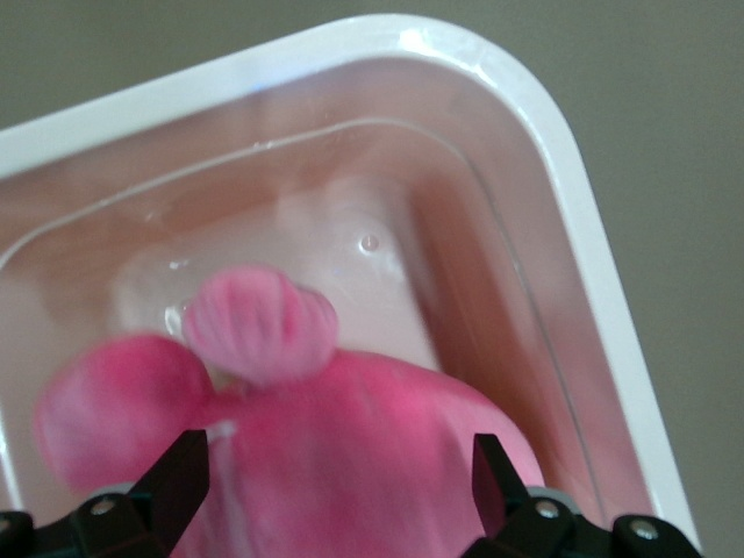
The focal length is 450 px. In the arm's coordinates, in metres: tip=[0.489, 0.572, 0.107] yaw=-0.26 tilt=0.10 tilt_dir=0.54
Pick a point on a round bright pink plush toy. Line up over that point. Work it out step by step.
Round bright pink plush toy: at (340, 458)
Going straight down, the gripper lands at: (345, 442)
Error right in the image ≈ -0.002 m
Error up in the image ≈ -0.006 m
Image right, in the arm's axes = (cos(yaw), sin(yaw)) = (cos(-0.26), sin(-0.26)) = (0.966, -0.257)
Image up, in the arm's axes = (-sin(yaw), cos(yaw)) = (0.257, 0.966)
Move = error right * image right + error up * image up = -0.002 * (0.966, -0.257) + (-0.006) * (0.257, 0.966) = (-0.003, -0.005) m
New position = tip + move = (0.489, 0.572) + (-0.003, -0.005) = (0.486, 0.567) m
Distance to move = sqrt((-0.003)^2 + (-0.005)^2) = 0.006 m
Lined up before the move (within 0.02 m)? 0.006 < 0.02, so yes
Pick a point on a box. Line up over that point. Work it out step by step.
Box: at (380, 157)
Going straight down, the gripper lands at: (345, 442)
Error right in the image ≈ 0.022 m
Error up in the image ≈ 0.123 m
Image right, in the arm's axes = (cos(yaw), sin(yaw)) = (cos(-0.26), sin(-0.26)) = (0.966, -0.257)
Image up, in the arm's axes = (-sin(yaw), cos(yaw)) = (0.257, 0.966)
Move = error right * image right + error up * image up = 0.022 * (0.966, -0.257) + 0.123 * (0.257, 0.966) = (0.053, 0.113) m
New position = tip + move = (0.489, 0.572) + (0.053, 0.113) = (0.542, 0.685) m
Distance to move = sqrt(0.053^2 + 0.113^2) = 0.125 m
Lined up before the move (within 0.02 m)? 0.125 >= 0.02, so no
